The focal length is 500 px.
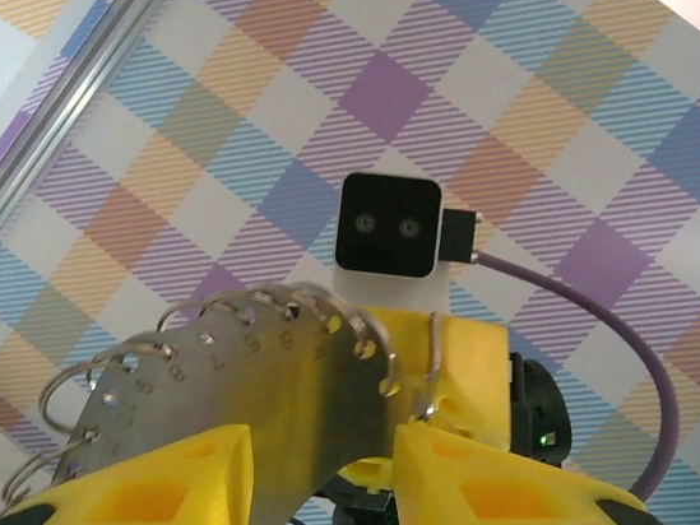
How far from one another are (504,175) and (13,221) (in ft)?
2.208

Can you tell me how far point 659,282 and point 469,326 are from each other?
0.638 metres

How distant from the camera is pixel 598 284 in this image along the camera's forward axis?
653mm

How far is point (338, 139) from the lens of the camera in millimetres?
654

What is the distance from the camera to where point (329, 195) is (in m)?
0.658

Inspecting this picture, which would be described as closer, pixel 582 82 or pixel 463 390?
pixel 463 390

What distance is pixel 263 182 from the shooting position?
0.660 m

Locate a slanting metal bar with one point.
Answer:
(29, 153)

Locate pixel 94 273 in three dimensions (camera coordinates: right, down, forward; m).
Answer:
(-0.355, 0.015, 0.675)

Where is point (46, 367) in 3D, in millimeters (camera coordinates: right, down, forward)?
(-432, 150, 683)

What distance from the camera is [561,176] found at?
0.646 metres

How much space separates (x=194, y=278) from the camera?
0.670 metres

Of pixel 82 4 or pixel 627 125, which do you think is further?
pixel 627 125

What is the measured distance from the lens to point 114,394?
121 mm

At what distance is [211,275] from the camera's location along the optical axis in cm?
66.9

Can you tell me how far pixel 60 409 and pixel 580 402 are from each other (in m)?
0.709

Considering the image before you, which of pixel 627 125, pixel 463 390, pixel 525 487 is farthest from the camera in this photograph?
pixel 627 125

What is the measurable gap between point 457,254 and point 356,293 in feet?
0.150
